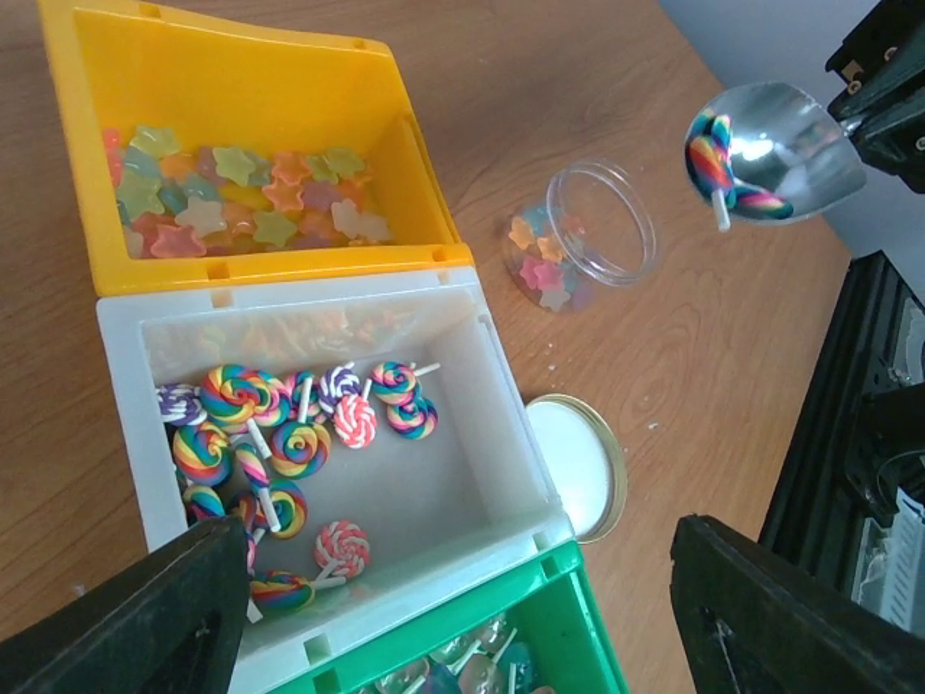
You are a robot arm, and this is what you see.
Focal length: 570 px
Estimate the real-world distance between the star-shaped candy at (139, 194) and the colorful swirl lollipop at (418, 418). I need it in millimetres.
162
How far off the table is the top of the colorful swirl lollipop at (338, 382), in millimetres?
15
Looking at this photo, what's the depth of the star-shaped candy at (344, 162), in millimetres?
317
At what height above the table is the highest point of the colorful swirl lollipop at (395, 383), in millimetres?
16
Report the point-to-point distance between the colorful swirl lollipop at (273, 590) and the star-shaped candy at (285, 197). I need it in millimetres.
190
